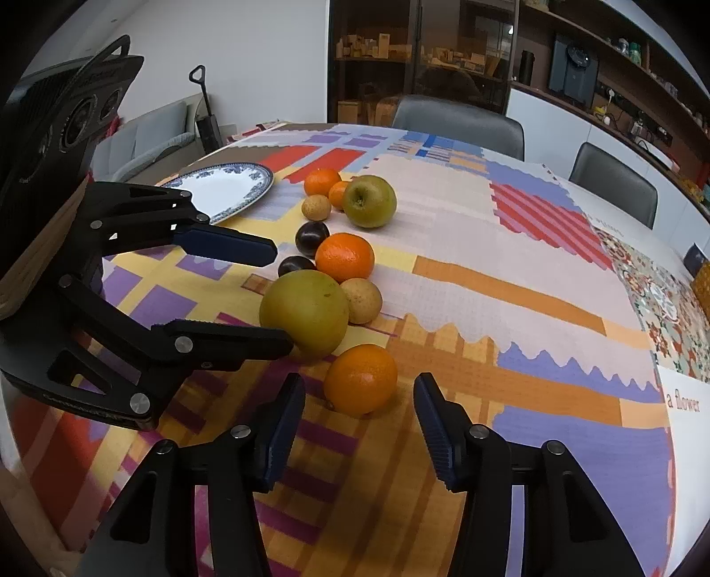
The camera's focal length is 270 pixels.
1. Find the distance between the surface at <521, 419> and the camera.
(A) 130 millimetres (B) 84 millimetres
A
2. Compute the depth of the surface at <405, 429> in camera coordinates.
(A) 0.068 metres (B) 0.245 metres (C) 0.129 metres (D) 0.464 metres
C
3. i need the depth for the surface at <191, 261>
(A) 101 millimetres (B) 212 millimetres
B
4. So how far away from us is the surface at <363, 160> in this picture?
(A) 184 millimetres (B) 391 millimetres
B
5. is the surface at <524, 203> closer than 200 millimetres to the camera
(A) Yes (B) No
B
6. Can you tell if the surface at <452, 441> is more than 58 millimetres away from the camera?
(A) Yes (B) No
A
